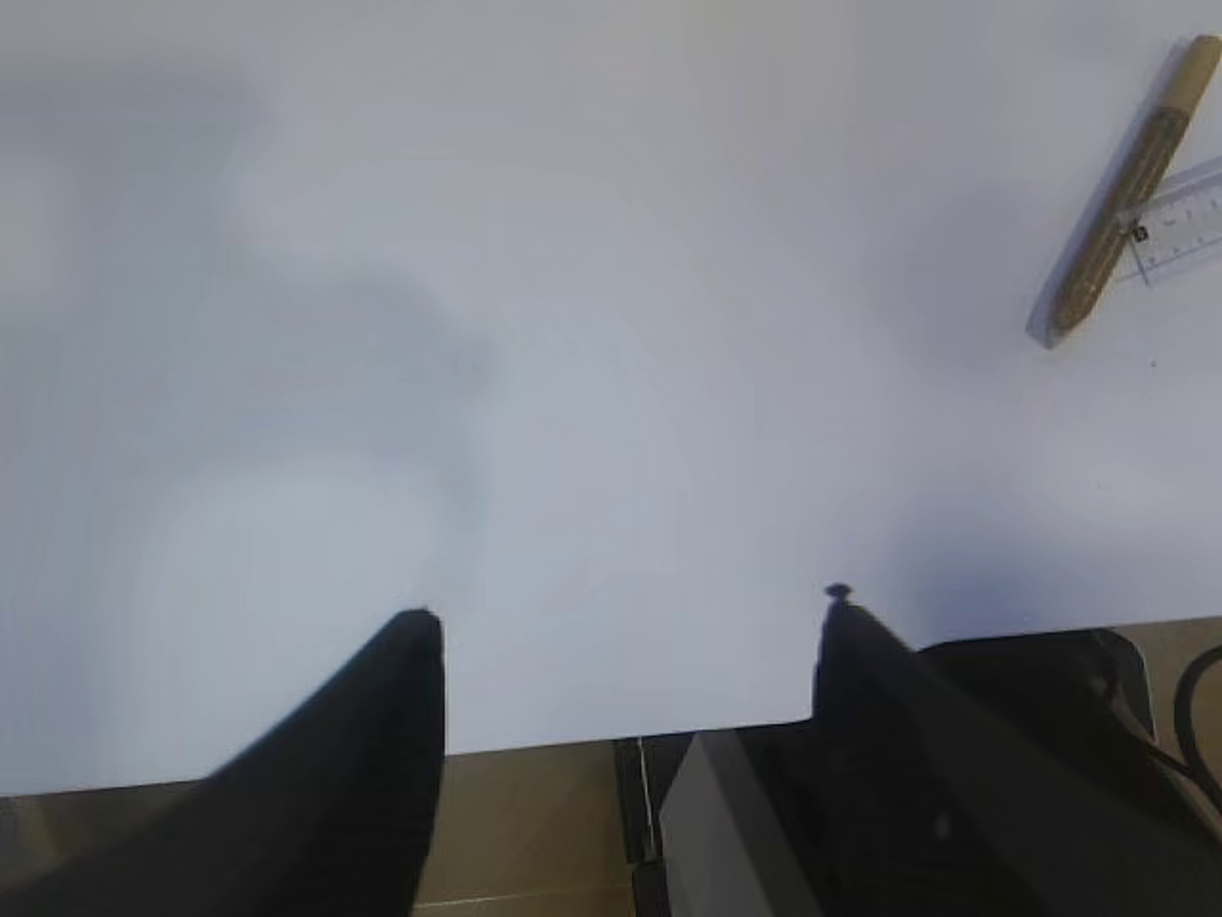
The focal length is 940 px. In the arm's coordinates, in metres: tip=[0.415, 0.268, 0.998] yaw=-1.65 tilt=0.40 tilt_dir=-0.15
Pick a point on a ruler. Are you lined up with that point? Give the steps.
Ruler: pixel (1177, 224)
Going straight down, the gripper lands at: (601, 532)
Gap right in the image ≈ 0.218 m
Gap up in the image ≈ 0.119 m
Image right, in the arm's axes = (cos(yaw), sin(yaw)) = (cos(-1.65), sin(-1.65)) = (-0.079, -0.997)
Image up, in the arm's axes = (-sin(yaw), cos(yaw)) = (0.997, -0.079)
Move = gap right × image right + gap up × image up = 0.218 × (-0.079, -0.997) + 0.119 × (0.997, -0.079) = (0.101, -0.227) m
Goal = tip + move = (0.415, 0.268) + (0.101, -0.227) = (0.516, 0.041) m
Distance to move = √(0.101² + (-0.227)²) = 0.248 m
Lined up (within 0.02 m)? 0.248 ≥ 0.02, so no
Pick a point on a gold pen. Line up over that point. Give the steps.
Gold pen: pixel (1165, 128)
Going straight down, the gripper lands at: (601, 532)
Gap right in the image ≈ 0.208 m
Gap up in the image ≈ 0.152 m
Image right, in the arm's axes = (cos(yaw), sin(yaw)) = (cos(-1.65), sin(-1.65)) = (-0.079, -0.997)
Image up, in the arm's axes = (-sin(yaw), cos(yaw)) = (0.997, -0.079)
Move = gap right × image right + gap up × image up = 0.208 × (-0.079, -0.997) + 0.152 × (0.997, -0.079) = (0.135, -0.219) m
Goal = tip + move = (0.415, 0.268) + (0.135, -0.219) = (0.550, 0.049) m
Distance to move = √(0.135² + (-0.219)²) = 0.257 m
Already lined up (within 0.02 m)? 0.257 ≥ 0.02, so no
